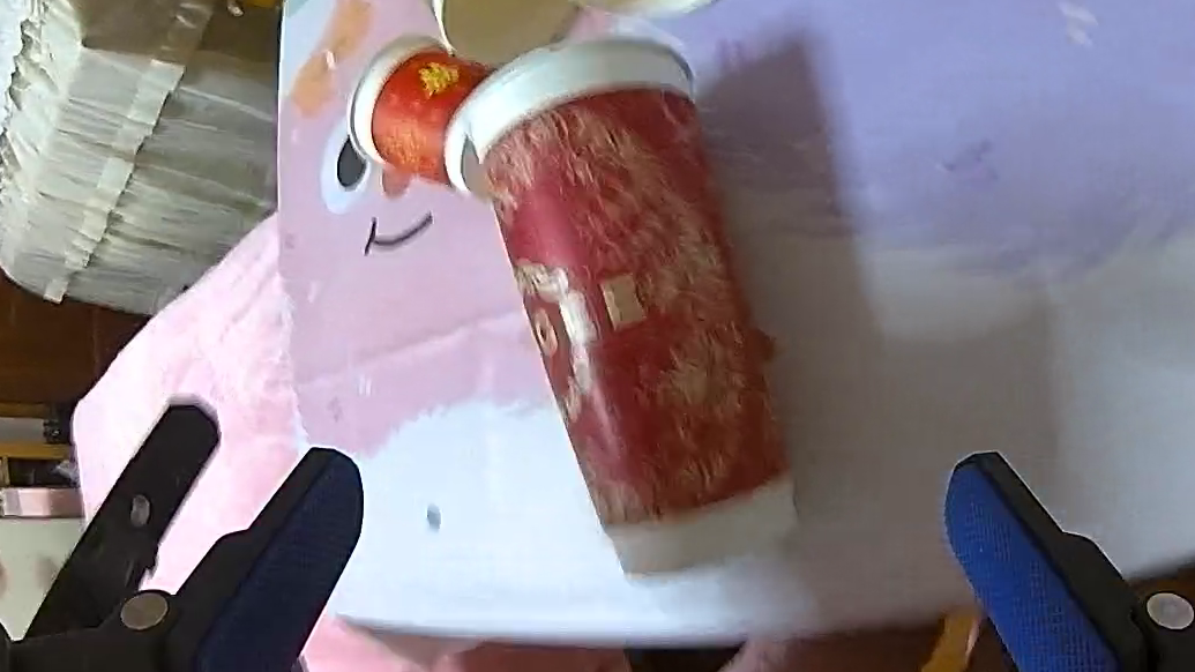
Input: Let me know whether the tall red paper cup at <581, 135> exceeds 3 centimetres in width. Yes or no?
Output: yes
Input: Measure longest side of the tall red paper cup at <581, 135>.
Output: 17 centimetres
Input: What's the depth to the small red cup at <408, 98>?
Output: 30 centimetres
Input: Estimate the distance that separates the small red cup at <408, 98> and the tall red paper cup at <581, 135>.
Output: 13 centimetres
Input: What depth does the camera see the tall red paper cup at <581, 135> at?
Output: 21 centimetres
